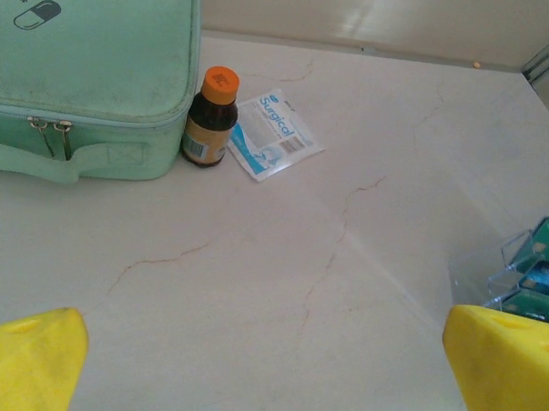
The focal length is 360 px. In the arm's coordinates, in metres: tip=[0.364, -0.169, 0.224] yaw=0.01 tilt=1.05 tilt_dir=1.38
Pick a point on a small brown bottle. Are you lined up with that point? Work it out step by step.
Small brown bottle: pixel (212, 119)
Where the gripper would land if it went straight down: (176, 385)
Gap right in the image ≈ 0.000 m
Gap up in the image ≈ 0.193 m
Image right, in the arm's axes = (cos(yaw), sin(yaw)) = (cos(0.01), sin(0.01)) = (1.000, 0.010)
Image up, in the arm's axes = (-sin(yaw), cos(yaw)) = (-0.010, 1.000)
Move = gap right · image right + gap up · image up = 0.000 · (1.000, 0.010) + 0.193 · (-0.010, 1.000) = (-0.002, 0.193) m
Target = tip + move = (0.364, -0.169) + (-0.002, 0.193) = (0.362, 0.024) m
Length of the move = √((-0.002)² + 0.193²) = 0.193 m
Lined up (within 0.02 m)? 0.193 ≥ 0.02, so no
